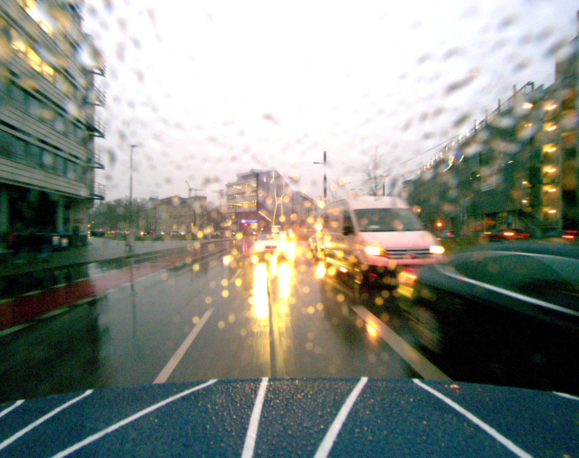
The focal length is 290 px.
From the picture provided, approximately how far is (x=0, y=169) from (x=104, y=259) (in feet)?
24.8

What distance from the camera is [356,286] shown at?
7.80 meters

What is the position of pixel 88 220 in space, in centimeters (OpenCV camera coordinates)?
(-2077, -86, 2848)

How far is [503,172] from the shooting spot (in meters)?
54.9

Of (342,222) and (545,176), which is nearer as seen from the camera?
(342,222)

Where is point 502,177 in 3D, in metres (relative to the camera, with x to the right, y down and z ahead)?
(37.23, -8.93, 55.25)

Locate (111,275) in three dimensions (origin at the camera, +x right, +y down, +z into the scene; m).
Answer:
(-6.91, 1.81, 10.76)

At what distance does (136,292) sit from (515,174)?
60.1 meters

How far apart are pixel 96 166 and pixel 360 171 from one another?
87.1ft

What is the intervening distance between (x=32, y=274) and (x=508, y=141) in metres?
76.1

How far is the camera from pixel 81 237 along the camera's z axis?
27.6 meters

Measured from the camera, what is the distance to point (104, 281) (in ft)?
31.5

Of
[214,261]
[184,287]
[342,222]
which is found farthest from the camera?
[214,261]

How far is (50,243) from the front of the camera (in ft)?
43.9

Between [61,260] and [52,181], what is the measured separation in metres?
8.31

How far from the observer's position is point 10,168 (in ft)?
52.5

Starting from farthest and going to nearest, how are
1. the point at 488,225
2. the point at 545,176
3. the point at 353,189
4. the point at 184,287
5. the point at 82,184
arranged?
the point at 488,225 → the point at 545,176 → the point at 353,189 → the point at 82,184 → the point at 184,287

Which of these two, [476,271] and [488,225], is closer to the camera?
[476,271]

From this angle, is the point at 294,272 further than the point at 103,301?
Yes

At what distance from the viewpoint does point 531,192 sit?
51.3 metres

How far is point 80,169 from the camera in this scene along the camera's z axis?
79.8 feet

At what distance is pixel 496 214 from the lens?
62.4 metres

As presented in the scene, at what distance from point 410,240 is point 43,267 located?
15037 millimetres
